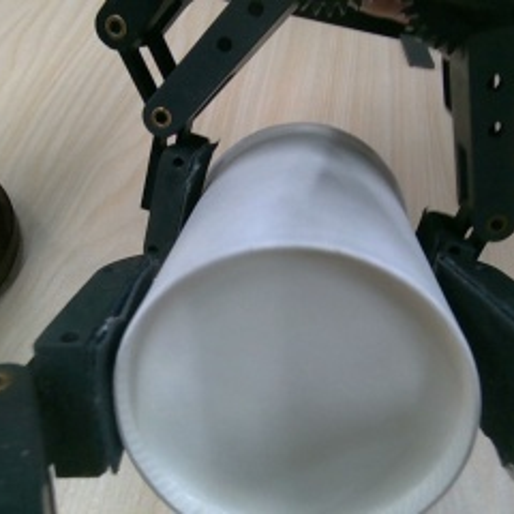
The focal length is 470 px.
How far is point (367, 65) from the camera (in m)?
0.348
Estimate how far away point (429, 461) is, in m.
0.072
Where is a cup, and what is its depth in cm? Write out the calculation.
Pixel: (296, 380)
Edge pixels: (133, 319), (452, 319)
Size in pixels = 452 - 133 = 319 px
Real size ~ 4.5 cm
Depth = focal length * real size / size in pixels = 470 * 4.5 / 319 = 6.6 cm
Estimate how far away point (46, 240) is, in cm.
21.4
